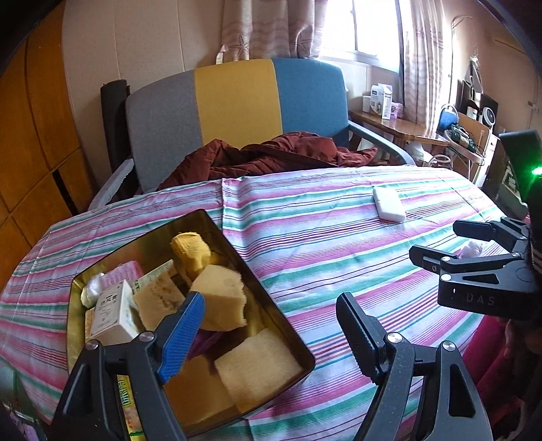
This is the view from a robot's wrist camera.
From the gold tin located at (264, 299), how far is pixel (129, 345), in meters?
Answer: roughly 0.15 m
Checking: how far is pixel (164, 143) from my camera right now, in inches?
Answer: roughly 33 in
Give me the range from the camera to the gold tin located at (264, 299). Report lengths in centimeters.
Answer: roughly 20 cm
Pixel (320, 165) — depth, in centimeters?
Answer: roughly 56 cm
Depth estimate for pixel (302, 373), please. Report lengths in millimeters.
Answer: roughly 149 mm
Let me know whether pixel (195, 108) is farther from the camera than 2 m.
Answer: no
